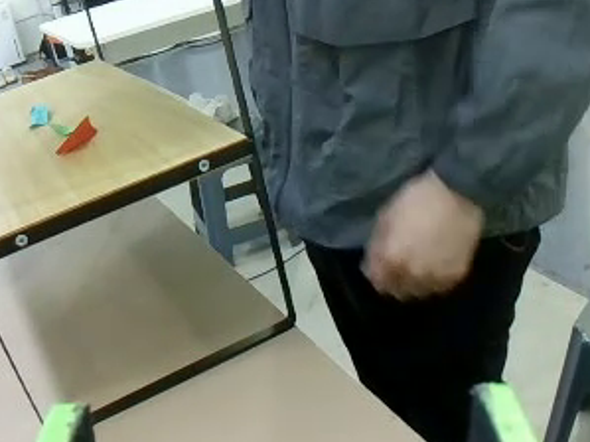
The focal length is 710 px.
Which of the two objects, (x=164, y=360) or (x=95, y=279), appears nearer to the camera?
(x=164, y=360)

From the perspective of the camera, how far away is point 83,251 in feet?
2.392

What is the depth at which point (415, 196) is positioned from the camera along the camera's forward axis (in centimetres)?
57.5

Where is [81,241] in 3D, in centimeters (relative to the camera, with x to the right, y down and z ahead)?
(-23.1, 2.3, 74.8)

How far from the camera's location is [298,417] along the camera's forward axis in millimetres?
464

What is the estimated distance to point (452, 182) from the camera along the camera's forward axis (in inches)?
21.08

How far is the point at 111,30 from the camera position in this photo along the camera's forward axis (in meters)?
1.889

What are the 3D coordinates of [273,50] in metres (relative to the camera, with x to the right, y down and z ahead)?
(-0.021, -0.172, 0.702)

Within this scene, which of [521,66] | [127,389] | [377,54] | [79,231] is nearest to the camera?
[521,66]

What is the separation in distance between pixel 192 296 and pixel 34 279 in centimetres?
19.2

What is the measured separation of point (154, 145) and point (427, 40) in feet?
0.760

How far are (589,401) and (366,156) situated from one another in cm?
112.0

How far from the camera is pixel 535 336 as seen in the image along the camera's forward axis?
1701mm

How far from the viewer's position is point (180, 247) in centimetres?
70.3

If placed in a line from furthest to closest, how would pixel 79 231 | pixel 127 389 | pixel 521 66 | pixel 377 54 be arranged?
pixel 79 231 > pixel 377 54 > pixel 127 389 > pixel 521 66

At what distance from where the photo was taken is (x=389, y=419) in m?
0.448

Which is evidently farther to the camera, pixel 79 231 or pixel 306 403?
pixel 79 231

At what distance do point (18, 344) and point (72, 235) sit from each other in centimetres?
19.4

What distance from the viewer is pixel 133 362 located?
551 millimetres

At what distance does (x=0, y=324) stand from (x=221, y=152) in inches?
12.33

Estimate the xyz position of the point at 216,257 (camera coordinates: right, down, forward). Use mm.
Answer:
(-74, 35, 669)
